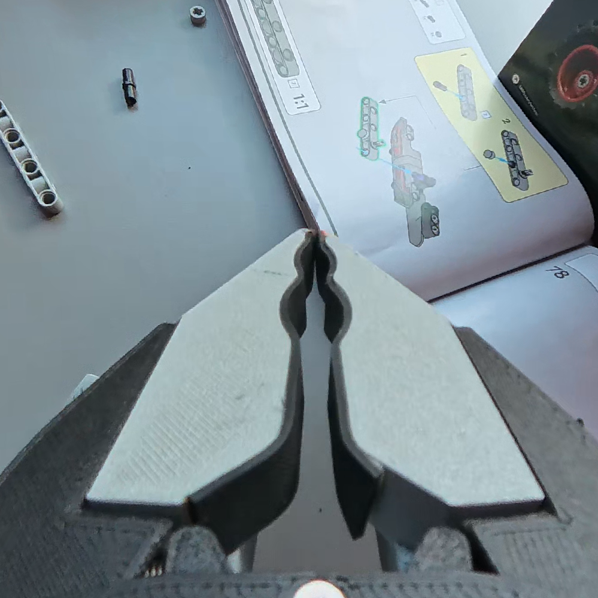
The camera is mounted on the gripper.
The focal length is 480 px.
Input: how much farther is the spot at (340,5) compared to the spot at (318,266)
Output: Approximately 113mm
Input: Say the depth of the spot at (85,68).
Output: Approximately 221mm
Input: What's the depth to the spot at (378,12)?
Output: Approximately 246mm
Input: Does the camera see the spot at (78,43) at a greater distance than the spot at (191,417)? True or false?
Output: True
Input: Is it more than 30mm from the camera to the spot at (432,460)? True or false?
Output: True
